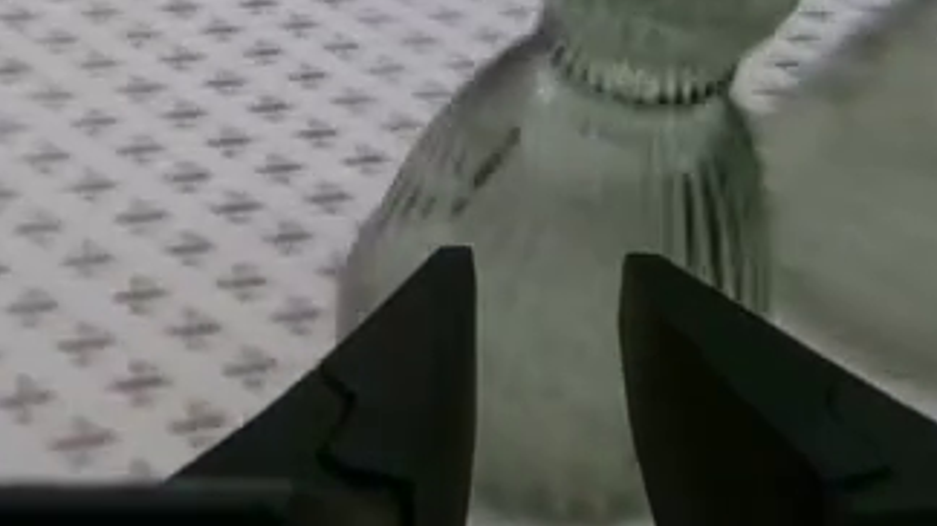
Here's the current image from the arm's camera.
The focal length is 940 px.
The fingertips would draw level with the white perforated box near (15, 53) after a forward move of 8.1 cm.
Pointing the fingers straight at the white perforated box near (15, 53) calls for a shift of 10.0 cm to the left and 0.7 cm up.
